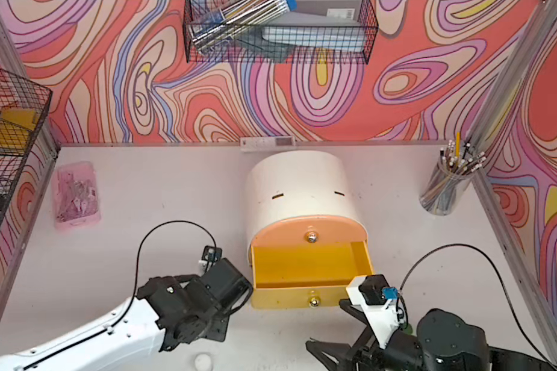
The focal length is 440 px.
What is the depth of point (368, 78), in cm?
111.6
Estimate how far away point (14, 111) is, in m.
0.907
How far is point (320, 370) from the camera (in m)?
0.847
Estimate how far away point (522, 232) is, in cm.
106.2
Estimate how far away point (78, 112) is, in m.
1.176
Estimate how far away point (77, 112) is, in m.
1.176
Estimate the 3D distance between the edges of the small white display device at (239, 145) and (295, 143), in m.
0.156
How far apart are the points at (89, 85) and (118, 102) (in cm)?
8.2
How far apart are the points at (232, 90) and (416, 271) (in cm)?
71.6
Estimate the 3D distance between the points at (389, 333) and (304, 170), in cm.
38.5
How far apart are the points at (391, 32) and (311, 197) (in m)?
0.489
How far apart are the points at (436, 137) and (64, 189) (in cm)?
102.7
